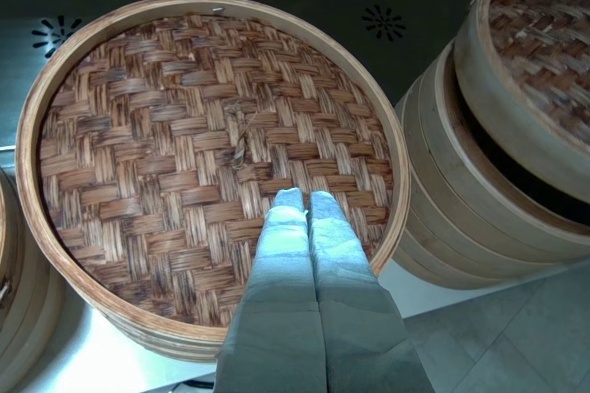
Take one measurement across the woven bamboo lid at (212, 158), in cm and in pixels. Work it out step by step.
Actual span: about 26.2 cm
Opposite edges: (42, 246), (370, 78)
Span in pixels = sqrt((370 - 42)^2 + (246 - 78)^2) = 369 px
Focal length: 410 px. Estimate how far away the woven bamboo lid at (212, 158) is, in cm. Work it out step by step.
Distance = focal length * actual span / span in pixels = 410 * 26.2 / 369 = 29.1 cm
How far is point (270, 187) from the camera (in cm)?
27.1
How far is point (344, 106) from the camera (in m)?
0.314
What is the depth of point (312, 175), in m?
0.282
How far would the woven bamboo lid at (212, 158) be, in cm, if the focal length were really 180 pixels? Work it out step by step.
Distance = focal length * actual span / span in pixels = 180 * 26.2 / 369 = 12.8 cm
